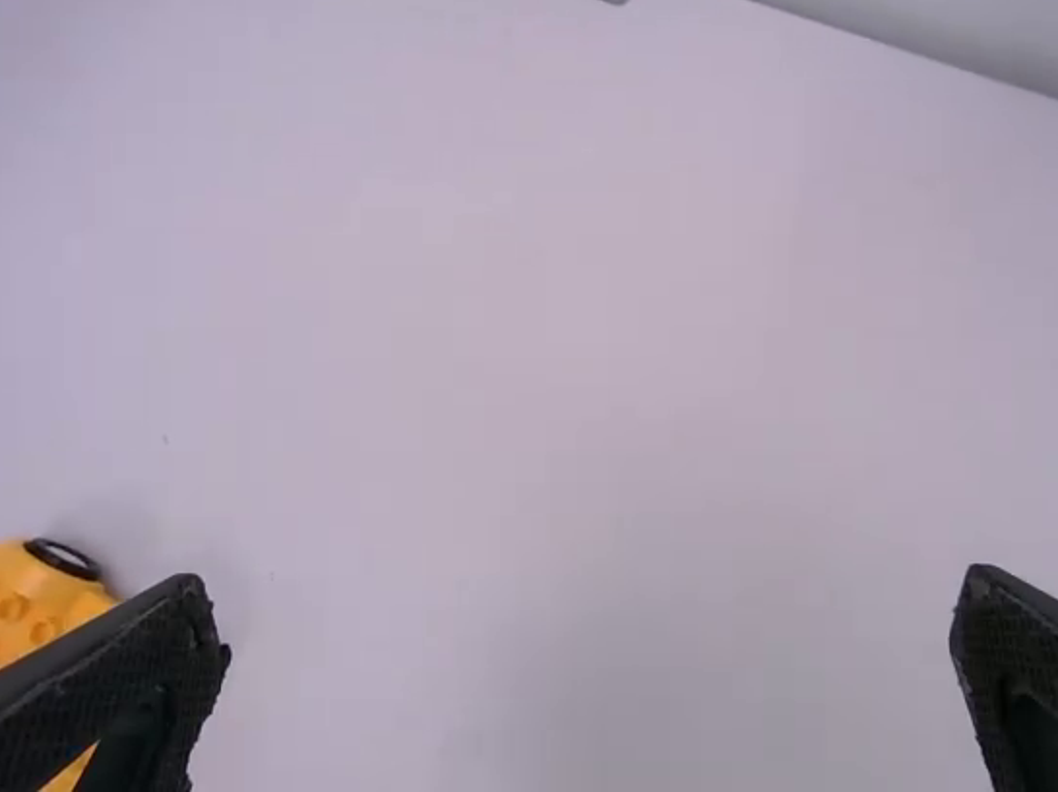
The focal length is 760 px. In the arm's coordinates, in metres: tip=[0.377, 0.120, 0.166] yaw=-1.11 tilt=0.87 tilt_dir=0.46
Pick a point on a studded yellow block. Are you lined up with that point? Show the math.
Studded yellow block: at (31, 593)
Going straight down, the gripper lands at: (587, 650)
Gap right in the picture ≈ -0.194 m
Gap up in the picture ≈ 0.018 m
Picture right, in the arm's axes = (cos(yaw), sin(yaw)) = (cos(-1.11), sin(-1.11)) = (0.445, -0.896)
Picture up, in the arm's axes = (-sin(yaw), cos(yaw)) = (0.896, 0.445)
Move = gap right * picture right + gap up * picture up = -0.194 * (0.445, -0.896) + 0.018 * (0.896, 0.445) = (-0.070, 0.182) m
Goal = tip + move = (0.377, 0.120) + (-0.070, 0.182) = (0.307, 0.302) m
Distance to move = sqrt((-0.070)^2 + 0.182^2) = 0.195 m
Lined up (within 0.02 m)? 0.195 >= 0.02, so no
